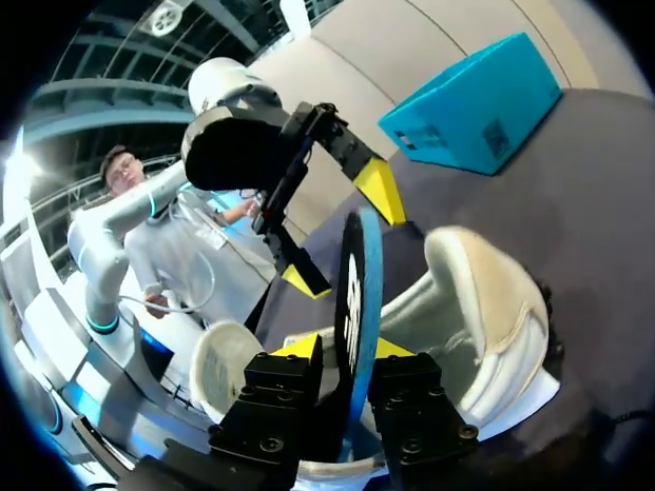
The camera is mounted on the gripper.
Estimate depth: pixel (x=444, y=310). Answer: Roughly 10.9 cm.
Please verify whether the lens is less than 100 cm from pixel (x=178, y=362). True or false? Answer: False.
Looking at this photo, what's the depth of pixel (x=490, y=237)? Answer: Roughly 18.5 cm.
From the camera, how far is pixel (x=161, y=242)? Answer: Roughly 66.2 cm.
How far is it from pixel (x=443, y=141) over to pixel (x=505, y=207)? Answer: Roughly 16.7 cm.
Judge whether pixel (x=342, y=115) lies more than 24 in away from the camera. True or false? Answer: True.
